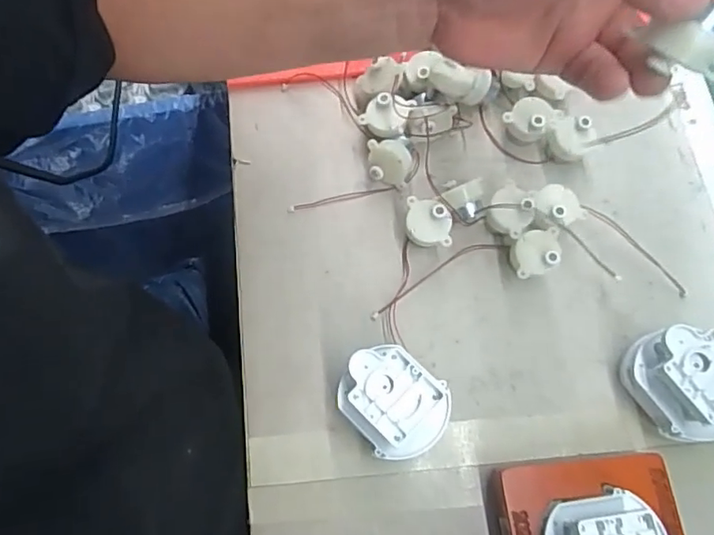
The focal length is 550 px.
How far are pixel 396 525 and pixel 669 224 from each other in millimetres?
294

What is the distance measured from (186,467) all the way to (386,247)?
0.670 feet

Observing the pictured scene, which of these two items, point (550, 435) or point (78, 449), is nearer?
point (78, 449)

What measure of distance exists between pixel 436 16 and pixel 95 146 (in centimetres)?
51.4

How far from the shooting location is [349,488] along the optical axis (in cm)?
36.0

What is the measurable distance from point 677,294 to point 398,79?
25.4cm

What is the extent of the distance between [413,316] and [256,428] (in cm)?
13.5

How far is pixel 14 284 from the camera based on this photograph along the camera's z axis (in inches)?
8.83

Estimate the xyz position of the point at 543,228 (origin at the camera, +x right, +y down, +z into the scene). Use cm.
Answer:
(12.9, -2.7, 39.6)

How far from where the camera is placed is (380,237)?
1.352ft

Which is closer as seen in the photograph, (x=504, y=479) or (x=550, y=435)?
(x=504, y=479)

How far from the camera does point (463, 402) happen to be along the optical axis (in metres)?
0.38

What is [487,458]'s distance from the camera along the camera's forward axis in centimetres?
37.0

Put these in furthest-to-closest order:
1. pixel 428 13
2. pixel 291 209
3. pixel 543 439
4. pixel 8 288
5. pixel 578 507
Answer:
pixel 291 209 > pixel 543 439 > pixel 578 507 > pixel 428 13 > pixel 8 288

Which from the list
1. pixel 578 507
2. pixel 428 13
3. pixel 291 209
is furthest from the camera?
pixel 291 209

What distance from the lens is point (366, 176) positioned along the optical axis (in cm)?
43.0

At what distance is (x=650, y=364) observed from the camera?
0.37 meters

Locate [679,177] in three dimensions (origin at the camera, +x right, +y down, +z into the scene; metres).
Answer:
(0.243, -0.069, 0.438)

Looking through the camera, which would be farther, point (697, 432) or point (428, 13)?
point (697, 432)

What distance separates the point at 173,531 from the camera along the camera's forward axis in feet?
0.97

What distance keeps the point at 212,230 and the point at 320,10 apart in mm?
675

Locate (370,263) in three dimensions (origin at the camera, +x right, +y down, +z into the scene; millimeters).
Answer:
(10, -3, 406)

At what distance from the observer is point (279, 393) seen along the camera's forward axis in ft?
1.24
